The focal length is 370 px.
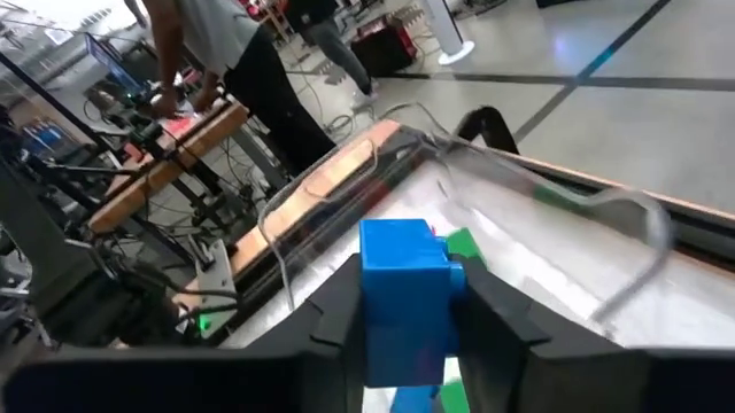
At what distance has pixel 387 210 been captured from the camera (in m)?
0.439

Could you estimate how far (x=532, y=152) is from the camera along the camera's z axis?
1.782 m

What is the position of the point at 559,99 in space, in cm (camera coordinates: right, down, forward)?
(103.8, -57.5, 199.1)

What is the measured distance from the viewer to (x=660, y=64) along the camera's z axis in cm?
174.4

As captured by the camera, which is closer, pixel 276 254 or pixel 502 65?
pixel 276 254

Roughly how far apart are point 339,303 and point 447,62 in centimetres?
355.3

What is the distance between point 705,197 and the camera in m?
1.176

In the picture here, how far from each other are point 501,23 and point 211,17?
2668 mm

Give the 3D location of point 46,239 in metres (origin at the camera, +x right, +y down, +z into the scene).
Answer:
(-0.319, 0.033, 0.366)

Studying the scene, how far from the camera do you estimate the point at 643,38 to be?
1.966 meters

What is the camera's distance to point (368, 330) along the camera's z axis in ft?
0.271

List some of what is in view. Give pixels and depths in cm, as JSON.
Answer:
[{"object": "small blue block", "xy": [404, 275], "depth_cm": 8.1}]

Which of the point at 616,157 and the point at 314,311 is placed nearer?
the point at 314,311

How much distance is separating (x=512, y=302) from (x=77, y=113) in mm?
2774

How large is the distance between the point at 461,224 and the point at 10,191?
18.09 inches

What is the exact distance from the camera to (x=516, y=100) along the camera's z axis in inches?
87.07

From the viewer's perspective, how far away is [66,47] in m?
2.727

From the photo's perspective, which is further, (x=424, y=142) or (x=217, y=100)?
(x=217, y=100)
